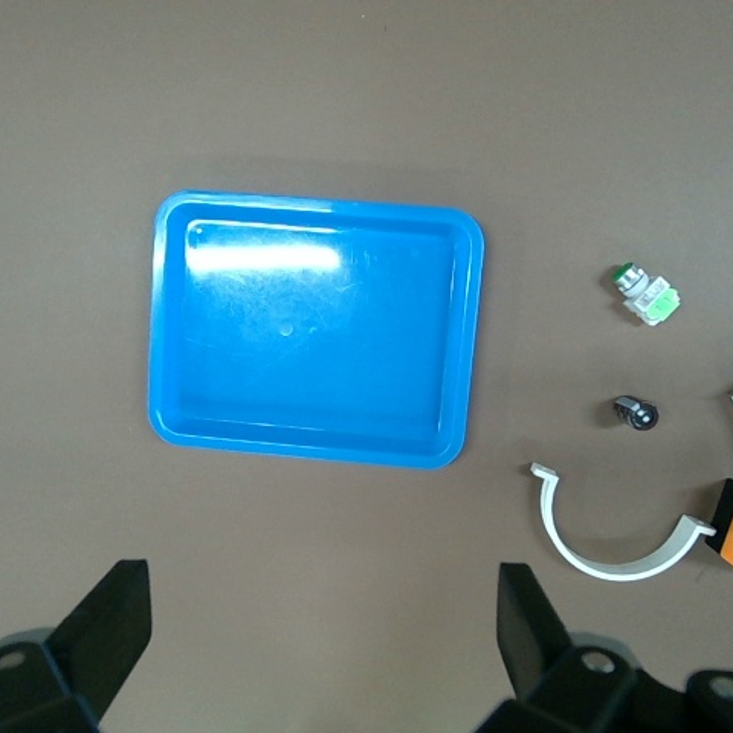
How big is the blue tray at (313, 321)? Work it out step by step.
Actual size ≈ 33.0 cm
Edge pixels: (152, 312), (473, 341)
Size in the image = √((473 - 152)² + (341 - 312)²) = 322 px
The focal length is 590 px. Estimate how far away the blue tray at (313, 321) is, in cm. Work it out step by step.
Distance from the camera = focal length · actual size / size in the image = 590 · 33.0 / 322 = 60.5 cm
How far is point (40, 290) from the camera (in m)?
0.639
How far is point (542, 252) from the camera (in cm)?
60.7
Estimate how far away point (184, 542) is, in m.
0.665
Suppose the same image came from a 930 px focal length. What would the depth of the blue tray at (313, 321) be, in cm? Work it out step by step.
Distance from the camera = focal length · actual size / size in the image = 930 · 33.0 / 322 = 95.3 cm
